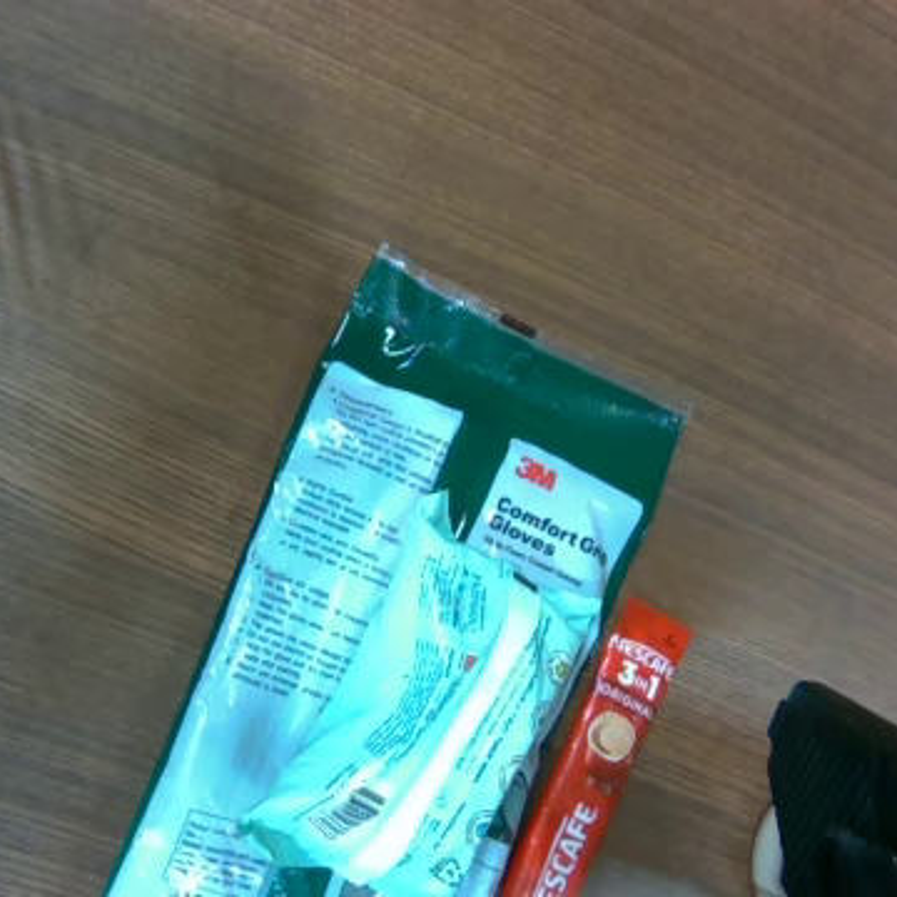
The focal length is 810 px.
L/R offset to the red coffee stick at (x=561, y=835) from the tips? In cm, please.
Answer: 7.5 cm to the right
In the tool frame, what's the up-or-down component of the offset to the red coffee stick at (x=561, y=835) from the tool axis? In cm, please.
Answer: 17.6 cm down
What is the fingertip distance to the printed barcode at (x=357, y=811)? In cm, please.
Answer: 16.3 cm
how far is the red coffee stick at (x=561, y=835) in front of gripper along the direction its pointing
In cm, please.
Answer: 12.5 cm
